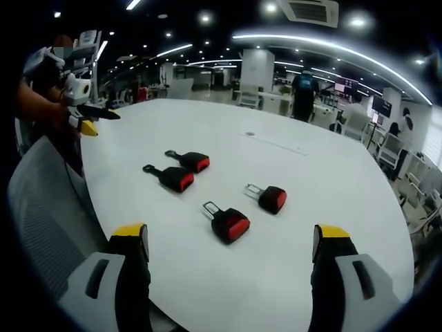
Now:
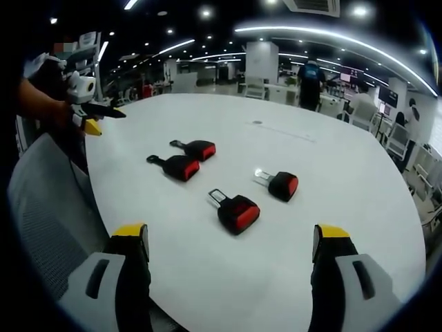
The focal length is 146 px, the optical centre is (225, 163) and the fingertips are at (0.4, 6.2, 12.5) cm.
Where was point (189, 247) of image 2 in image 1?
[185, 255]
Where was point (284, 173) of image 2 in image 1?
[273, 187]
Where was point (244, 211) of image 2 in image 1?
[236, 223]
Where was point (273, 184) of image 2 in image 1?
[262, 198]
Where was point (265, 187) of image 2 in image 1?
[255, 200]
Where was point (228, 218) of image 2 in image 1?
[221, 229]
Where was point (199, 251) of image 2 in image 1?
[194, 258]
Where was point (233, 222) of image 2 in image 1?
[226, 233]
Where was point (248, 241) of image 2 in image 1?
[238, 251]
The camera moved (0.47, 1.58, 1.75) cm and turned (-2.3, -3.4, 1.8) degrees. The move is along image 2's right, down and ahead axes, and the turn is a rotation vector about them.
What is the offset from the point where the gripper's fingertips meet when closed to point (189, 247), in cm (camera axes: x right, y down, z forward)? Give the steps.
In image 1: (185, 255)
Lens distortion: too large to triangulate
Depth by eye ≈ 17.4 cm
Right of the camera ≈ -5.0 cm
Down from the camera ≈ 11.7 cm
Offset = (right, down, depth) - fingertips = (-5.0, 11.7, 17.4) - (0.4, 6.2, 12.5) = (-5.4, 5.5, 4.9) cm
Is that point where the fingertips would close? no
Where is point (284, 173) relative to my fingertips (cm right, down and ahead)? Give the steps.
In image 1: (273, 187)
Lens distortion: small
With the camera's turn undone = (273, 187) rotated by (2.3, 3.4, -1.8) degrees = (283, 180)
Parallax in y = 180 - 173 = 7 px, too small to triangulate
Depth by eye ≈ 26.6 cm
Right of the camera ≈ 11.4 cm
Down from the camera ≈ 1.9 cm
Offset = (right, down, depth) - fingertips = (11.4, 1.9, 26.6) - (0.4, 6.2, 12.5) = (11.0, -4.3, 14.1) cm
Is that point where the fingertips would close? no
